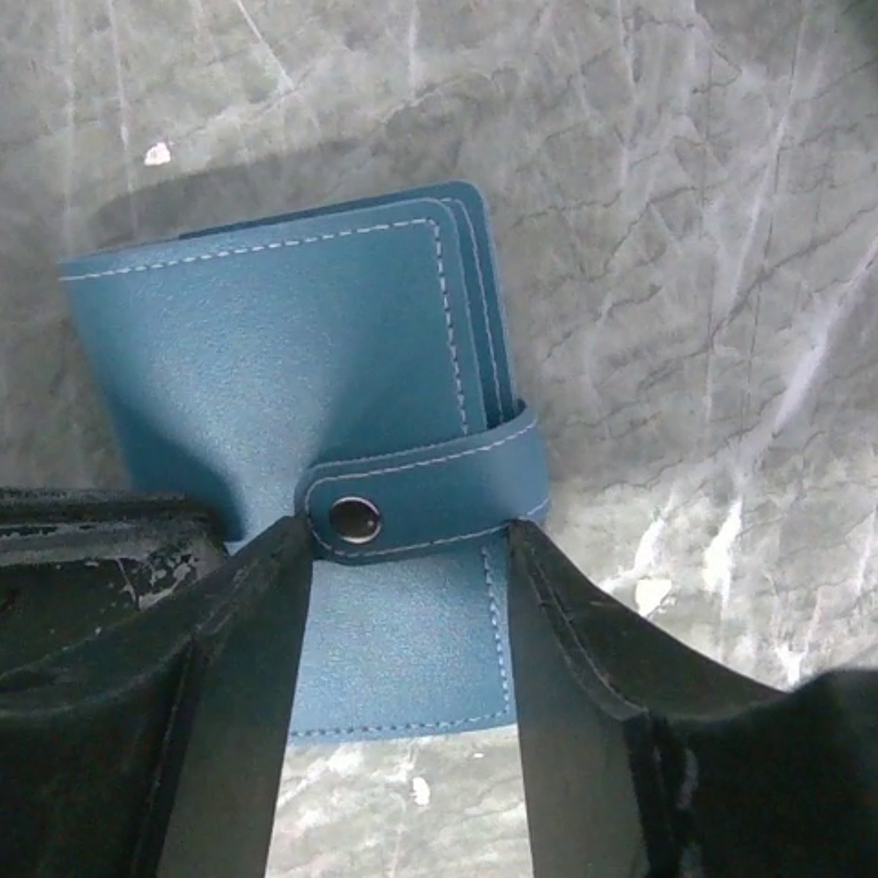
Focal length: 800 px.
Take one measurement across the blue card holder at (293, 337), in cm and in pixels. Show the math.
Actual size ≈ 10.6 cm
Opposite edges: (268, 220), (394, 736)
Size in pixels = √((394 - 268)² + (736 - 220)²) = 531 px
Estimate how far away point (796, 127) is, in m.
0.142
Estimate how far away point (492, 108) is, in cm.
14.3
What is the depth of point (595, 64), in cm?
14.0
